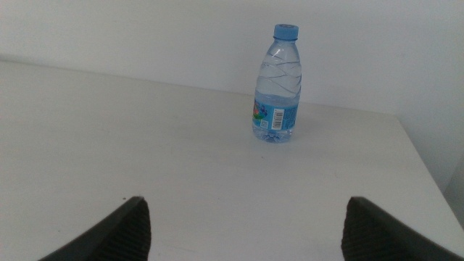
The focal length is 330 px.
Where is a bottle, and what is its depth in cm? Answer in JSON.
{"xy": [278, 90], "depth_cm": 45.4}
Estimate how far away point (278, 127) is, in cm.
48.0
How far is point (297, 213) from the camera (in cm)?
36.7
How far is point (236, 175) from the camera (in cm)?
42.1
